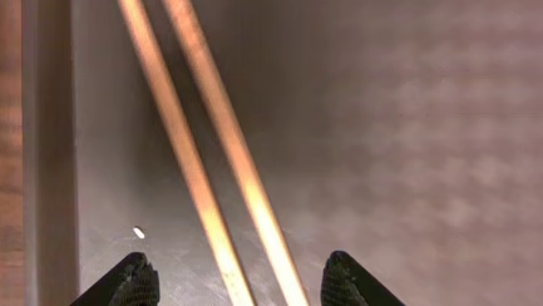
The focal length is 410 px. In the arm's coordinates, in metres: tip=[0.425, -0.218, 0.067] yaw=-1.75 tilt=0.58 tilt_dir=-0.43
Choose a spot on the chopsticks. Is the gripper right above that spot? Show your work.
Chopsticks: pixel (187, 146)
Spot straight below the gripper: (202, 232)
Gap right in the picture ≈ -0.006 m
Gap up in the picture ≈ 0.034 m
Picture right, in the arm's axes = (cos(yaw), sin(yaw)) = (cos(-1.75), sin(-1.75)) = (-0.178, -0.984)
Picture up, in the arm's axes = (-sin(yaw), cos(yaw)) = (0.984, -0.178)
Move = gap right × picture right + gap up × picture up = -0.006 × (-0.178, -0.984) + 0.034 × (0.984, -0.178) = (0.035, 0.000) m
Target = tip + move = (0.425, -0.218) + (0.035, 0.000) = (0.460, -0.218) m
Distance to move = √(0.035² + 0.000²) = 0.035 m
Lined up (within 0.02 m)? 0.035 ≥ 0.02, so no
